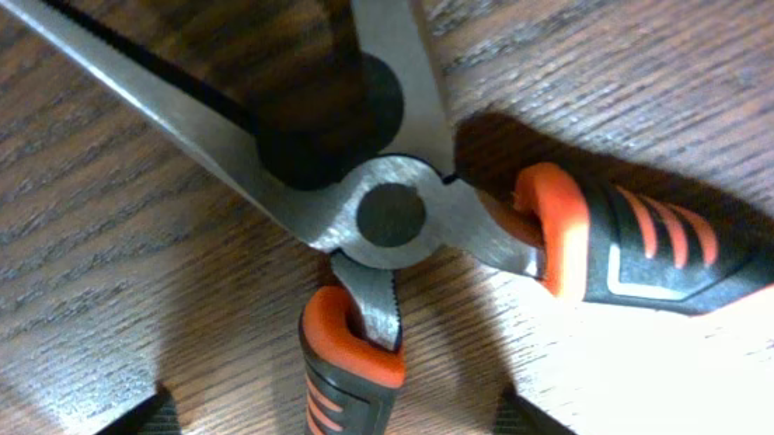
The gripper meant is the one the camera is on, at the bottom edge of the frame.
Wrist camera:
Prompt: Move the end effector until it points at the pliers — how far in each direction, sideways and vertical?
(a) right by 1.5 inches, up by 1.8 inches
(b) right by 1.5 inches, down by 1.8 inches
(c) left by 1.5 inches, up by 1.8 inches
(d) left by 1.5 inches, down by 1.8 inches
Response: (a) right by 1.5 inches, up by 1.8 inches

